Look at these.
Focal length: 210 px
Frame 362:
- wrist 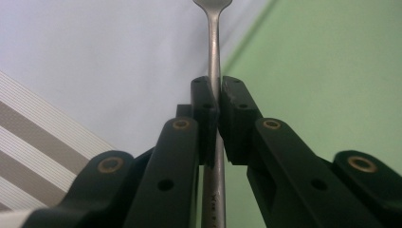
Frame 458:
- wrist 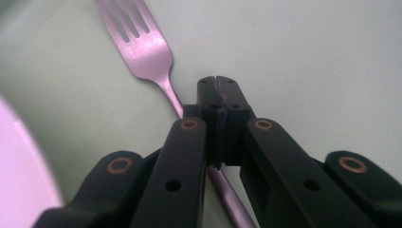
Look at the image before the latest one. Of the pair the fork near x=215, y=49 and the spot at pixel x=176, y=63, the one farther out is the spot at pixel x=176, y=63.
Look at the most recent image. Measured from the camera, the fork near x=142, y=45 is 10.7 cm away.
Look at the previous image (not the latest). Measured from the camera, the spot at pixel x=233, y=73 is 14.5 cm away.
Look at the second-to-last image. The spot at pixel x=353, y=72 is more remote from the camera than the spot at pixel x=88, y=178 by 10.5 cm.
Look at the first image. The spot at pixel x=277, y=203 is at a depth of 6.2 cm.
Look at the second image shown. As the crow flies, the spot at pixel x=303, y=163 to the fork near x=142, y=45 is 9.2 cm.
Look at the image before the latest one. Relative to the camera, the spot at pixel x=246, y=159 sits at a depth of 8.6 cm.
